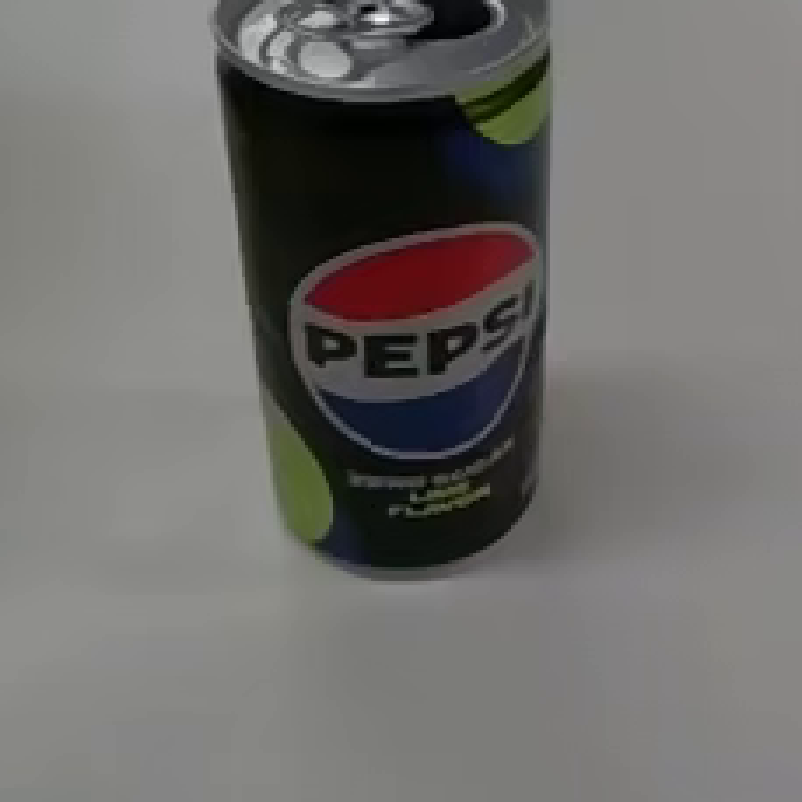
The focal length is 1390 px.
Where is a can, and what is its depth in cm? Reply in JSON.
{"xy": [386, 152], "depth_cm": 19.6}
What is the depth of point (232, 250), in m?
0.332
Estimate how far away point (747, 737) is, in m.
0.226
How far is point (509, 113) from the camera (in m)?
0.201
